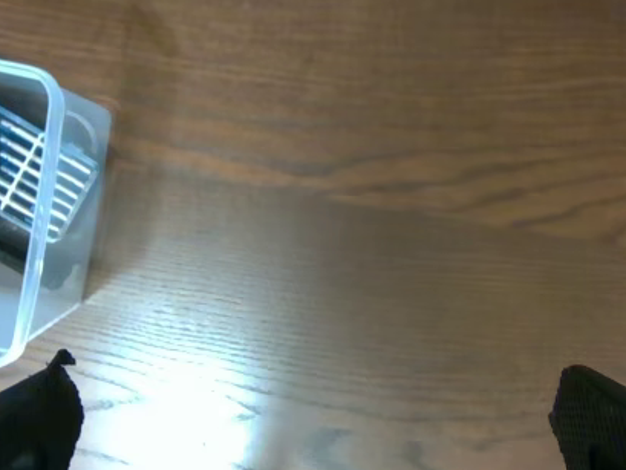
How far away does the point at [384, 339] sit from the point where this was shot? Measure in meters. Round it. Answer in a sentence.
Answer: From where the picture was taken, the point at [384, 339] is about 0.39 meters away.
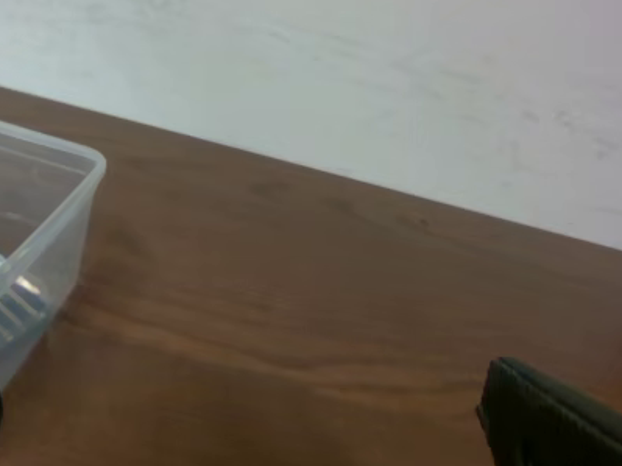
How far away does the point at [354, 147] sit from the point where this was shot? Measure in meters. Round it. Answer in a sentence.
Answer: From where the picture was taken, the point at [354, 147] is about 0.61 meters away.
